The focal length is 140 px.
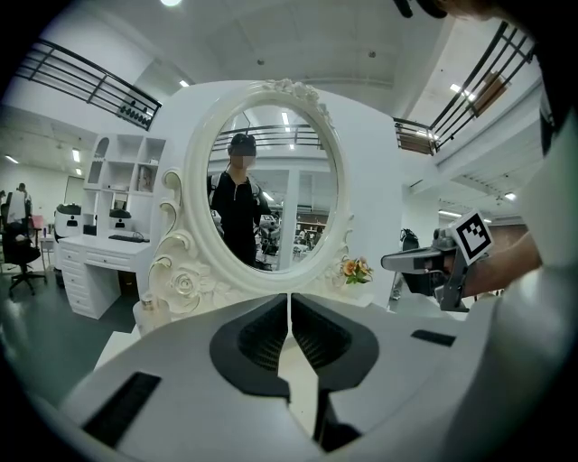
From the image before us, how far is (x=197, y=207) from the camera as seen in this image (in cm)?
24.6

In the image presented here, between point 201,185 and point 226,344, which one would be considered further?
point 201,185

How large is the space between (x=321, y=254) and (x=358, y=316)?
1.345 feet

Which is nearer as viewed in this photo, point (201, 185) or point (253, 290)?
point (201, 185)

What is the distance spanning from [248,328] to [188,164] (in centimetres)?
30.7

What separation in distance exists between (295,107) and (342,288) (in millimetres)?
698

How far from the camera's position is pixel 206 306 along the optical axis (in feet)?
0.89

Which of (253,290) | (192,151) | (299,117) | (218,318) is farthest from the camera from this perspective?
(299,117)

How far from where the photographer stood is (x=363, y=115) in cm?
64.7

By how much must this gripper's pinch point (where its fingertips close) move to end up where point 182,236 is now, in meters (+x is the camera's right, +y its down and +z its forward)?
(-0.221, -0.037, 0.128)

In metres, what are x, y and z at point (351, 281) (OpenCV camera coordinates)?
(0.232, 0.190, 0.450)

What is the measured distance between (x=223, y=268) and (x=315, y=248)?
328mm

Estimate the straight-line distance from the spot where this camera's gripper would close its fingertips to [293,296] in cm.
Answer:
1.2

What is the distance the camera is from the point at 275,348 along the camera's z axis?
8.5 centimetres

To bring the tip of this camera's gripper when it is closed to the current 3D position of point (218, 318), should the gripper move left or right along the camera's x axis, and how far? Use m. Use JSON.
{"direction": "left", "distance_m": 0.049}

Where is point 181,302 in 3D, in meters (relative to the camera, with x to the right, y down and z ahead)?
(-0.236, 0.165, 0.235)

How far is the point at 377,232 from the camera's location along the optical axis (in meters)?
0.63

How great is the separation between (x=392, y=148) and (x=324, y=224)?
2.683 ft

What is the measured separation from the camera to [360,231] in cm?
57.5

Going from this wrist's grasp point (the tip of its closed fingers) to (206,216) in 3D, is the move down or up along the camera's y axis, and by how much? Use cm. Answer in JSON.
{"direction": "up", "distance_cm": 8.0}

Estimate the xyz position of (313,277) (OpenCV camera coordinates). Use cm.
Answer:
(8.7, 16.2, 43.3)

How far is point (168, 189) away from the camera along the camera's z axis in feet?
0.72

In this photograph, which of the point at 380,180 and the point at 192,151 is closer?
the point at 192,151

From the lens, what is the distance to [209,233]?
0.866 ft

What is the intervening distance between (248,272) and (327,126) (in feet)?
1.86

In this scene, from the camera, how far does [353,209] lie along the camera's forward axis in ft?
1.82

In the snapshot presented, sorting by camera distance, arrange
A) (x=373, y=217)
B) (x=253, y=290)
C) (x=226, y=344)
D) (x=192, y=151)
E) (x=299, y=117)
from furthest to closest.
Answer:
(x=373, y=217) > (x=299, y=117) > (x=253, y=290) > (x=192, y=151) > (x=226, y=344)
